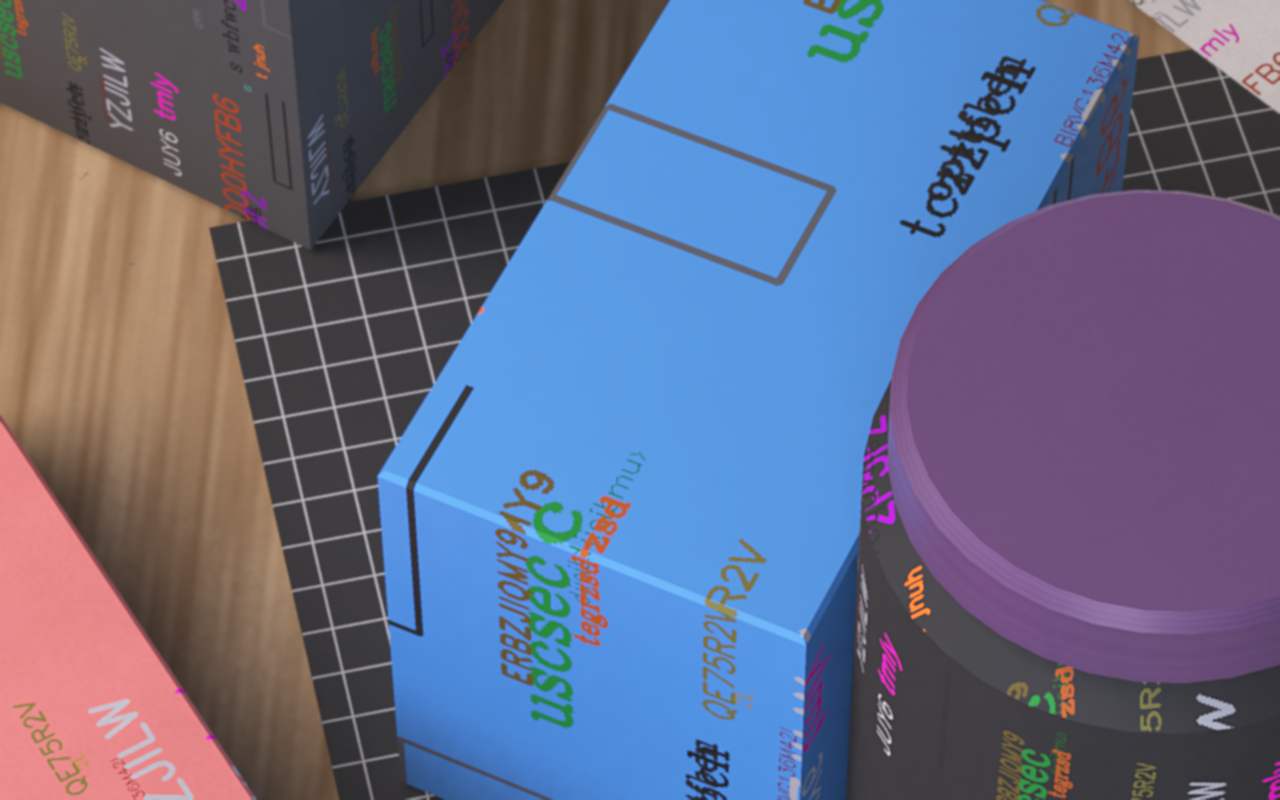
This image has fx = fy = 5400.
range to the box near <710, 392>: 29 inches.
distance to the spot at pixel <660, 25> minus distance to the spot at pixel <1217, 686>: 4 inches.
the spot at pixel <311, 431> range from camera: 33 inches.
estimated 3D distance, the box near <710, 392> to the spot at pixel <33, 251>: 6 inches.
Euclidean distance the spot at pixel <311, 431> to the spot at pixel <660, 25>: 4 inches.
